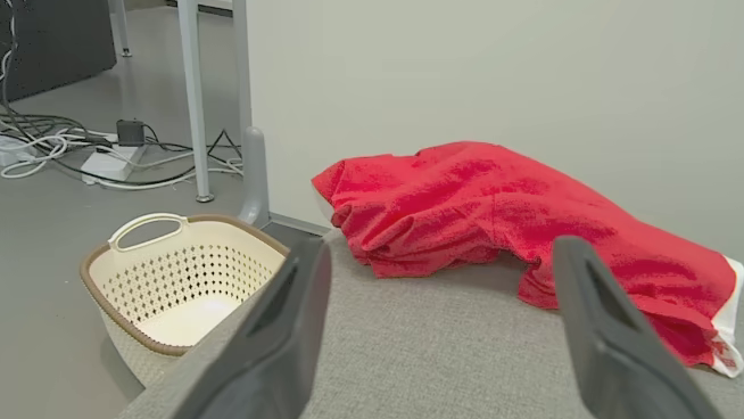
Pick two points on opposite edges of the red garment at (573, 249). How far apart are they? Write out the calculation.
True size ≈ 31.7 cm
Edge pixels: (315, 176), (736, 295)
Apparent size = sqrt((736 - 315)^2 + (295 - 176)^2) = 437 px
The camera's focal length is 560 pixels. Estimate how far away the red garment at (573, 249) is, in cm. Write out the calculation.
Distance from the camera = focal length * true size / apparent size = 560 * 31.7 / 437 = 40.6 cm
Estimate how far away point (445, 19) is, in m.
0.819
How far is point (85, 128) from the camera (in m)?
1.568
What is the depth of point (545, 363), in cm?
33.3
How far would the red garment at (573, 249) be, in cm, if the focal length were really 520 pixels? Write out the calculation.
Distance from the camera = focal length * true size / apparent size = 520 * 31.7 / 437 = 37.7 cm
